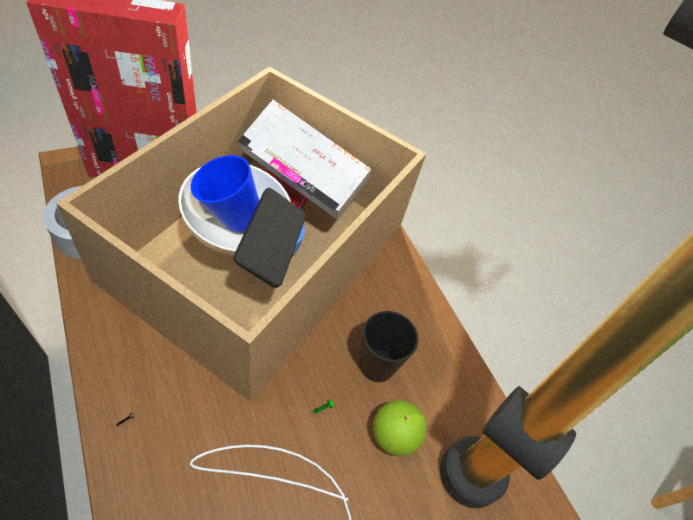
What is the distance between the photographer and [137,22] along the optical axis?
2.101ft

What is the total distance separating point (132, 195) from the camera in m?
0.706

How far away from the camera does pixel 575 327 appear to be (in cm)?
168.7

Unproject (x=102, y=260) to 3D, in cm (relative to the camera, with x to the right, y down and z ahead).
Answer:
(-31.1, 0.1, 65.1)

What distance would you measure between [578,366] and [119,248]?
0.495 meters

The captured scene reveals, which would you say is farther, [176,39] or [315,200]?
[315,200]

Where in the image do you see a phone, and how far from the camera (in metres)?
(270,238), 0.674 metres

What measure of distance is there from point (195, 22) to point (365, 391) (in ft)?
7.401

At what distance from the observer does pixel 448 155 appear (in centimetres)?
210.4

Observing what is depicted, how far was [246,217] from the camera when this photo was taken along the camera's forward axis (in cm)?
71.2

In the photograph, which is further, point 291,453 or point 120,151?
point 120,151

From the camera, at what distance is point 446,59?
2533 mm

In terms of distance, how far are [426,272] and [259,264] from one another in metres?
0.318

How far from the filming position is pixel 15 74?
2.014 meters

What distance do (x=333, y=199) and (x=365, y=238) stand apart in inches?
3.08

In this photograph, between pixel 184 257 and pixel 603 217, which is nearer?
pixel 184 257

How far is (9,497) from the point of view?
0.870 m

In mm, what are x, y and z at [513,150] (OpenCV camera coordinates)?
(714, -469, 2186)
